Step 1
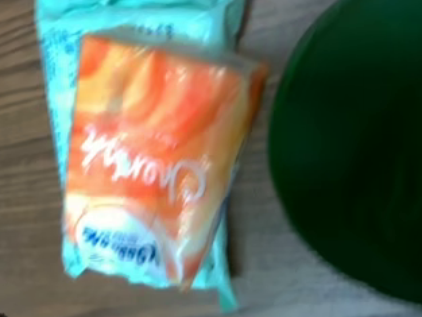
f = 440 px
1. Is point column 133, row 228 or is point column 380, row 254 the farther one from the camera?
point column 133, row 228
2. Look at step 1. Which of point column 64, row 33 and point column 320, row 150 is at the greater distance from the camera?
point column 64, row 33
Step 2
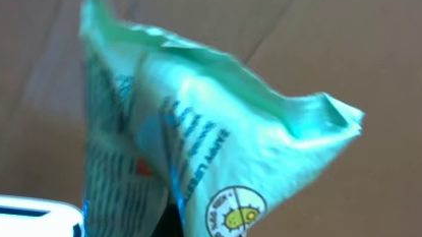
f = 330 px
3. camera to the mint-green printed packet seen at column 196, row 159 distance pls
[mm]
73
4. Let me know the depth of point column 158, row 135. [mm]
81
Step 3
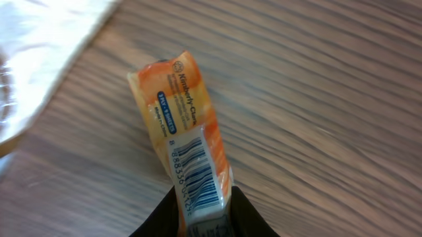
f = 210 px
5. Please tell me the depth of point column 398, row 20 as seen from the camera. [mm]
141
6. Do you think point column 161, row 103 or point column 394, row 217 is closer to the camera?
point column 161, row 103
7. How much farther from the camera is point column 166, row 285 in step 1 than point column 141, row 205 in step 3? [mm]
22
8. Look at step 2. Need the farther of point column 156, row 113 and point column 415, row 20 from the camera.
point column 415, row 20
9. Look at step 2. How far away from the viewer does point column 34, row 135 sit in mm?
277
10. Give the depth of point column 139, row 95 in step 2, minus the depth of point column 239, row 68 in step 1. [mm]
-38
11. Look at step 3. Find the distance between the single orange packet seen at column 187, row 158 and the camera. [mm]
75
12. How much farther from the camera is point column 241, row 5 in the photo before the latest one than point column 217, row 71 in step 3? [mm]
117
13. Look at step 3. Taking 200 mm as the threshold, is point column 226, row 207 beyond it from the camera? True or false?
false
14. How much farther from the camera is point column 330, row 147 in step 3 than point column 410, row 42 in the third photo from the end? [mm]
53
